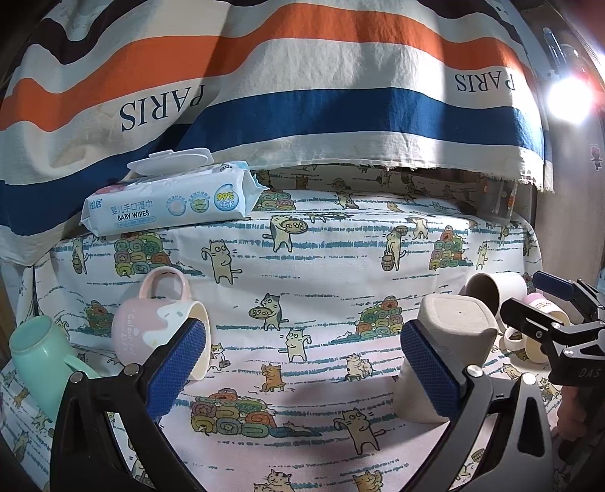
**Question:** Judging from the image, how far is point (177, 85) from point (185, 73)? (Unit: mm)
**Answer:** 18 mm.

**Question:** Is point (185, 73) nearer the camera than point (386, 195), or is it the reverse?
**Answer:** Point (185, 73).

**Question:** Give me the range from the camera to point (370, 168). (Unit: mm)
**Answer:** 389 mm.

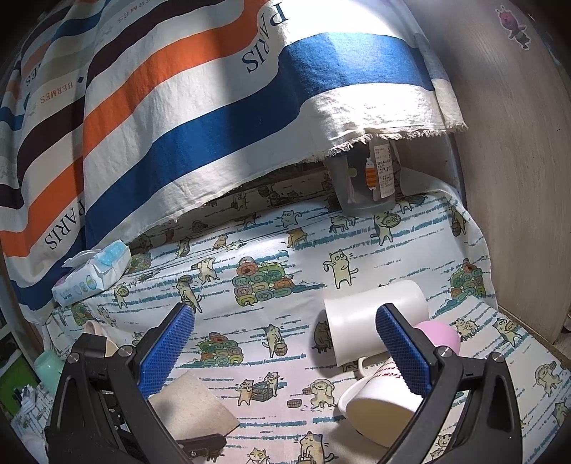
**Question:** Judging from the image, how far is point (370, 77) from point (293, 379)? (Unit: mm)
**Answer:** 329 mm.

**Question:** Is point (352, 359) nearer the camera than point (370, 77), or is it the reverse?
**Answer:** Point (370, 77).

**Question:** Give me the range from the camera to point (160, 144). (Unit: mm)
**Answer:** 234 mm.

